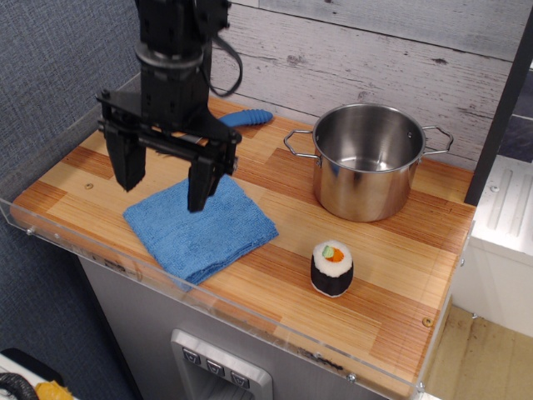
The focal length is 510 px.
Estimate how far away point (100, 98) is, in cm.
33.4
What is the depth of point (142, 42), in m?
0.295
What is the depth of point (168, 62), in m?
0.289
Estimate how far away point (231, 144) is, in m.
0.325
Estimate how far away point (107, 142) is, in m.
0.343
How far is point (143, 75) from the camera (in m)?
0.306
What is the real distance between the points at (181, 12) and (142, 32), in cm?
3.0
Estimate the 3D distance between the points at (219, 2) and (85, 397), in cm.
22.7
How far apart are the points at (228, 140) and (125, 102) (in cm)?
7.6
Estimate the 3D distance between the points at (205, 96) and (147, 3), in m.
0.079
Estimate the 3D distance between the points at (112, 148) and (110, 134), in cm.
1.1
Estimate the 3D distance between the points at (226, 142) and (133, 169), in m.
0.087
